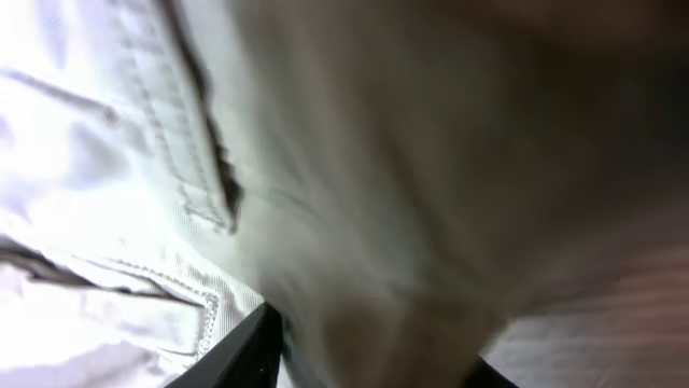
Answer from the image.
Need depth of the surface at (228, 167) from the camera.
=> 102 millimetres
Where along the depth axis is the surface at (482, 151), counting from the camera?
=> 83 millimetres
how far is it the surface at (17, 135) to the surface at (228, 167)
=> 82 millimetres
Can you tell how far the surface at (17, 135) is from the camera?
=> 120 millimetres
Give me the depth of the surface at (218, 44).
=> 93 millimetres
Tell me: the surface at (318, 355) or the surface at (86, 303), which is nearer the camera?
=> The surface at (318, 355)
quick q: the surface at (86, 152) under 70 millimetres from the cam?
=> Nope
